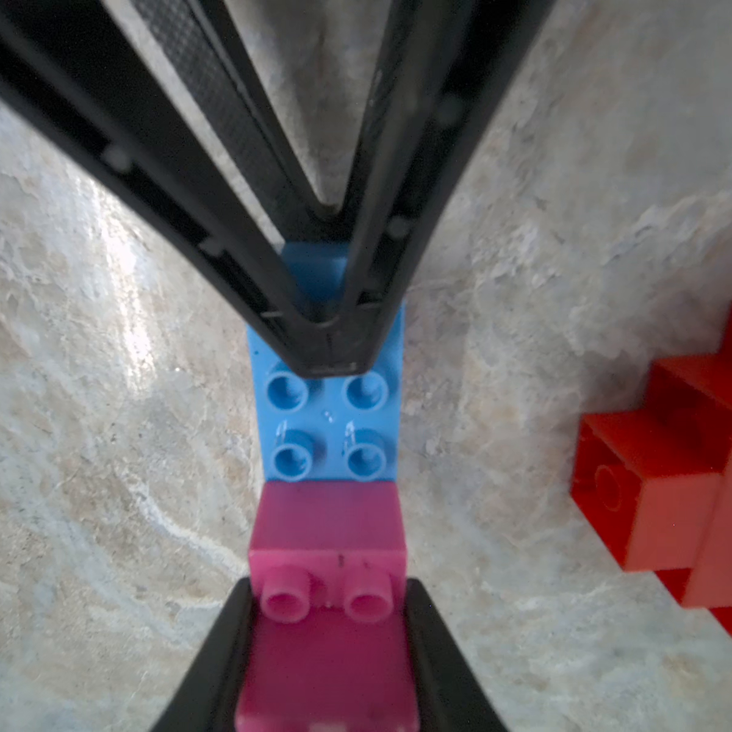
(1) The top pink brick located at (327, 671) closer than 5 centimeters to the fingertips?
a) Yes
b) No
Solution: a
